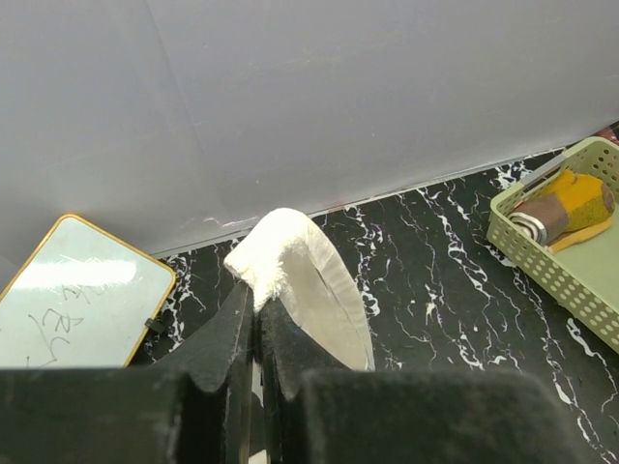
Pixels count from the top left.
the point at (319, 430) camera depth (cm): 3.1
measured depth of the point at (4, 214) (cm): 60.2
extra camera distance the point at (36, 284) compared to the point at (500, 439) (cm): 55.2
